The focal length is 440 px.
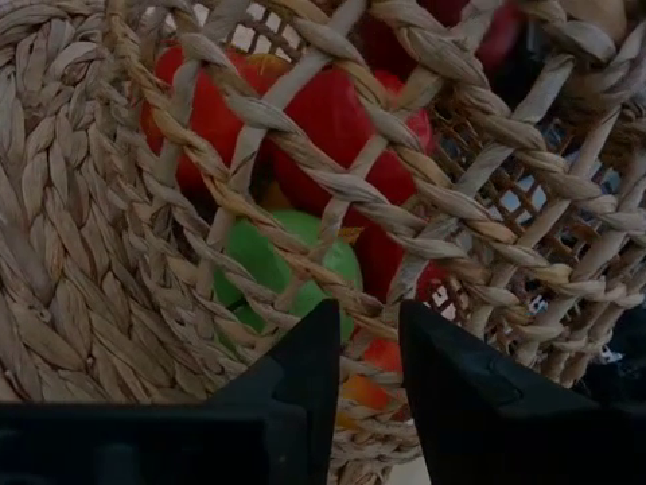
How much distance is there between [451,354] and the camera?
0.074m

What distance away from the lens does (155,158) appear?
0.149 metres

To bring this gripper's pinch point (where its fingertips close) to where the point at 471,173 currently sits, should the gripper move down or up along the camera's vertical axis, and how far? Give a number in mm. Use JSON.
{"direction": "up", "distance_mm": 38}

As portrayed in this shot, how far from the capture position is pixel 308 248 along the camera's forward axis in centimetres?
12.5

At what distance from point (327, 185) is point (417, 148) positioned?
25 millimetres

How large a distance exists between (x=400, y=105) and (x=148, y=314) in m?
0.162

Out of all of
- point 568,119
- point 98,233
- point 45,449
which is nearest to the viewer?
point 45,449

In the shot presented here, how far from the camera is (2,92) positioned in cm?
20.9

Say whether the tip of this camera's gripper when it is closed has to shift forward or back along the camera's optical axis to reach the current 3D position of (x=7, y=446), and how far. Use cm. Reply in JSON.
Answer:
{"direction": "back", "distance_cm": 7.3}

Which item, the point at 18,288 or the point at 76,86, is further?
the point at 76,86

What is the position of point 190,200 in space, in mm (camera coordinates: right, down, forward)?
(-45, -14, 150)

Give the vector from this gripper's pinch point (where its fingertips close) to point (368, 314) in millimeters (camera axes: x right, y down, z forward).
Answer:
(0, 1, 18)

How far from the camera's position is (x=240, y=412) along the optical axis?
3.5cm

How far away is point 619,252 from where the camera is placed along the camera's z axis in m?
0.139

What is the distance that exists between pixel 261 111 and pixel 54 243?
5.52 inches

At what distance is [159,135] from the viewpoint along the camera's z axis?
14.6 centimetres

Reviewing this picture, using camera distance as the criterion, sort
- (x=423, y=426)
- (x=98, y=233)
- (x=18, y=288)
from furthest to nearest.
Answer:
1. (x=98, y=233)
2. (x=18, y=288)
3. (x=423, y=426)

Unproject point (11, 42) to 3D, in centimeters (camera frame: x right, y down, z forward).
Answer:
(-16.0, -10.3, 22.8)

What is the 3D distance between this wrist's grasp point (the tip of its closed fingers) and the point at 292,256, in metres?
0.032

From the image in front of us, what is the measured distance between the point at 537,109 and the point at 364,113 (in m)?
0.044

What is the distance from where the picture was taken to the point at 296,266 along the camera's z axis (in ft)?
0.412

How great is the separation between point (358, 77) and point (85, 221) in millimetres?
167

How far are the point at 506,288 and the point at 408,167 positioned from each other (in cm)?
5.2

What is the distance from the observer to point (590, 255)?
0.127 m

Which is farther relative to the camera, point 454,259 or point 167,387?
point 167,387

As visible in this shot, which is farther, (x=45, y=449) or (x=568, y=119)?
(x=568, y=119)

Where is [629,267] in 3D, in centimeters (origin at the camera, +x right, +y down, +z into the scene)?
(10.1, 0.8, 13.9)
